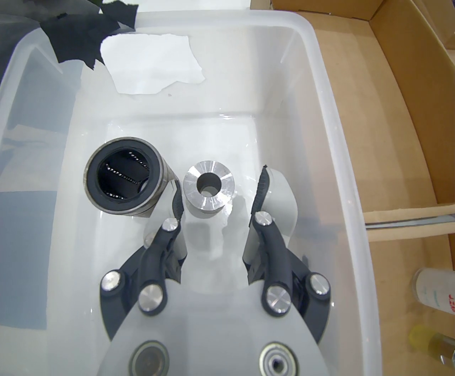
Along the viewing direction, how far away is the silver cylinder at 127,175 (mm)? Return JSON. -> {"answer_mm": 136}
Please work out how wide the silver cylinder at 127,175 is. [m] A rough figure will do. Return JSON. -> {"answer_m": 0.05}
